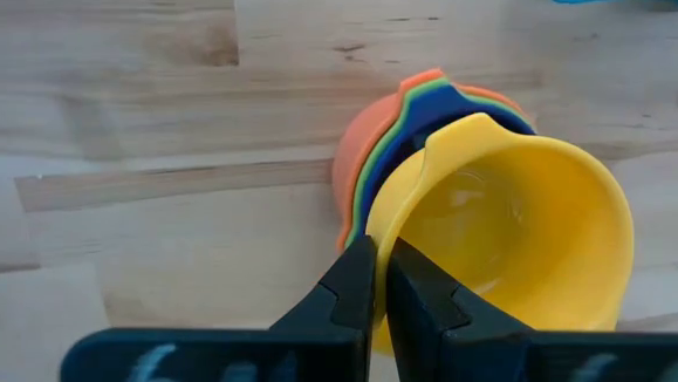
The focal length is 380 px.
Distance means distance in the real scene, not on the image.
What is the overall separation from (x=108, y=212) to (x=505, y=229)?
0.558ft

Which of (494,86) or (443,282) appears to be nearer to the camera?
(443,282)

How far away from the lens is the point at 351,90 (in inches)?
7.01

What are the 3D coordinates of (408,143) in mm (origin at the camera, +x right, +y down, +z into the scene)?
(22, -15, 121)

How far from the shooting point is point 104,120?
0.162 metres

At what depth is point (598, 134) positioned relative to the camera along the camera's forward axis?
0.213 m

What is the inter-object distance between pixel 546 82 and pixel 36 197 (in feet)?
0.821

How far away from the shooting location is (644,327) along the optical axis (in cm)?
27.6

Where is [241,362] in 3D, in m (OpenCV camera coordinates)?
(-0.009, 0.016, 0.036)

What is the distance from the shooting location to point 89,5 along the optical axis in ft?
0.485

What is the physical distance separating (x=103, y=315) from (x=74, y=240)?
42 mm

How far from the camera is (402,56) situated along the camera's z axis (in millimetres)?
177

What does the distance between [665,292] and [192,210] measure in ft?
1.067

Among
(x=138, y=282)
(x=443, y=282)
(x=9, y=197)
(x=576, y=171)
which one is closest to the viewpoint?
(x=443, y=282)

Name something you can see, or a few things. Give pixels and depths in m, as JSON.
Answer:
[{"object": "yellow cup", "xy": [508, 244], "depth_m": 0.134}]

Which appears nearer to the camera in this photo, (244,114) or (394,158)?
(394,158)

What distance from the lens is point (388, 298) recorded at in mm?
92

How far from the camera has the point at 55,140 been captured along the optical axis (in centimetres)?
16.1
